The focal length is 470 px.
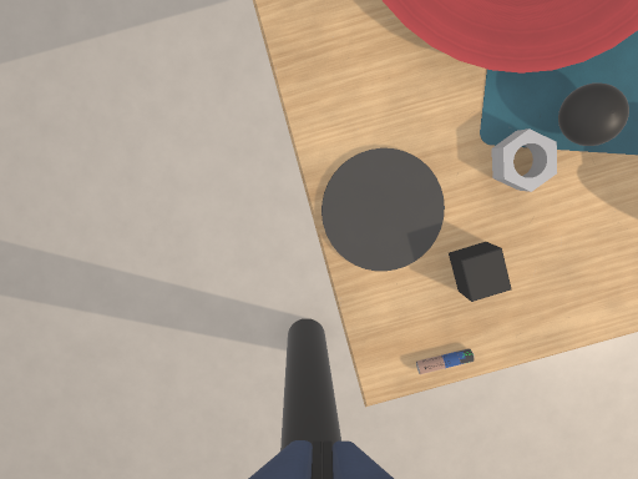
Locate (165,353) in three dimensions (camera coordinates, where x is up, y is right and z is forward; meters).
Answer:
(-0.271, -0.366, 1.111)

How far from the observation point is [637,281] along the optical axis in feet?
1.222

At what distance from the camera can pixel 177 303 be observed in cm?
109.3

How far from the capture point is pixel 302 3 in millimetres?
328

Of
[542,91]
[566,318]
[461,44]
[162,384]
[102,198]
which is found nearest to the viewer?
[461,44]

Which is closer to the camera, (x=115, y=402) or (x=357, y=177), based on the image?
(x=357, y=177)

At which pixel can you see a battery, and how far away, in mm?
(445,361), 365 mm

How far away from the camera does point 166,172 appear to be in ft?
3.426

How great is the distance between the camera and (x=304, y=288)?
1.101 metres

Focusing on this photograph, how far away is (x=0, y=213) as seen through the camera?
104.3 cm

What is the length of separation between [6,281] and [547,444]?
1373 mm

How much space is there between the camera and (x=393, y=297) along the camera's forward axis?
36.6 cm

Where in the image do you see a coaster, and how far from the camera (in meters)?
[383, 208], 0.350 meters

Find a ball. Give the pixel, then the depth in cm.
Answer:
(593, 114), 30.9 cm

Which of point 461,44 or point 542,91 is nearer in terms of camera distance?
point 461,44

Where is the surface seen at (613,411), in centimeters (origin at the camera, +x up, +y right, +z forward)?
(-43.5, 74.9, 118.8)

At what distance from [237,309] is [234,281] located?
0.070m

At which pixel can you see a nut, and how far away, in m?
(540, 164), 0.341 m

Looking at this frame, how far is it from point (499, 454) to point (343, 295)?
1.067 metres

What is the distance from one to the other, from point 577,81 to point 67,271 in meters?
1.072

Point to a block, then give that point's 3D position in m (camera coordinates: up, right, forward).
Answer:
(480, 271), at (-0.023, 0.115, 0.334)

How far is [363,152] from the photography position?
13.49 inches
